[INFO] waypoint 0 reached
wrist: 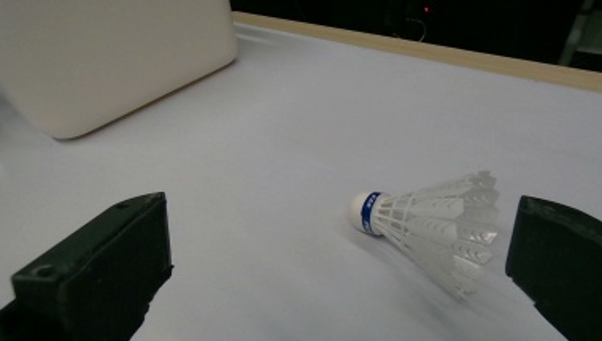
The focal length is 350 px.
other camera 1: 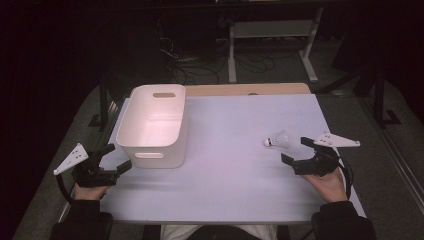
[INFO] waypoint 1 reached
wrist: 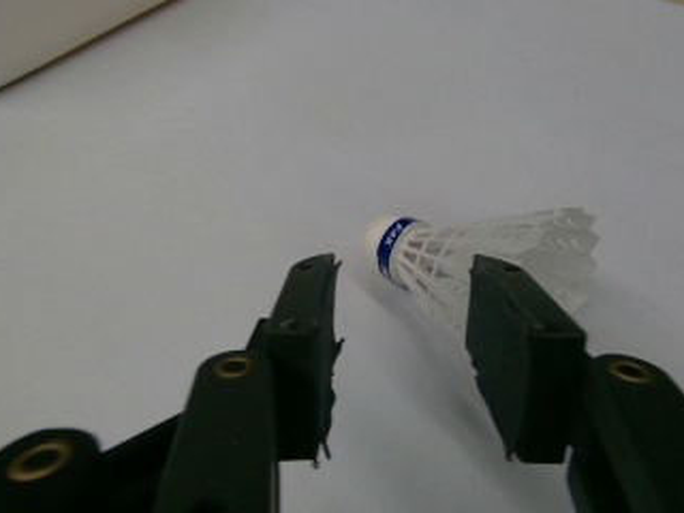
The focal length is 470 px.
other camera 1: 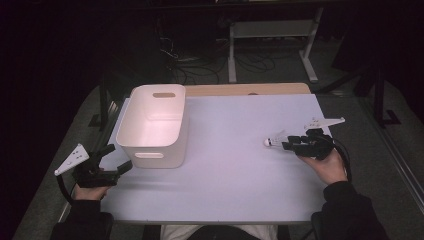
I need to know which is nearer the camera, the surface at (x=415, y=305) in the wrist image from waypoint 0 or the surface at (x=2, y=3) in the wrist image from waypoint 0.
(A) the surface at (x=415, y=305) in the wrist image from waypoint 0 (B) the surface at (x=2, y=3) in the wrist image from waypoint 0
A
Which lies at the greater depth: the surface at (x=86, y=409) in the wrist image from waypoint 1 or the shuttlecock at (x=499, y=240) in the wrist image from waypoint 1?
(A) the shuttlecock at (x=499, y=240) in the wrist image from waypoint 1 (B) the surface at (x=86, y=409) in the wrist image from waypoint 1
B
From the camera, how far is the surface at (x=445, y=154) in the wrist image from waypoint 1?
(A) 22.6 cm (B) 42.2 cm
A
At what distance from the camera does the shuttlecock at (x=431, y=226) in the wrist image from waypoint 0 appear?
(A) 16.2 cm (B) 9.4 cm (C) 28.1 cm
A
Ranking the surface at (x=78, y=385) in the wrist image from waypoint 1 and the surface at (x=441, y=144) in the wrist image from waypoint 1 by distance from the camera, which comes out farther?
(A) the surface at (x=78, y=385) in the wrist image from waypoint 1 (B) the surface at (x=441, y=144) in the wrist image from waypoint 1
B
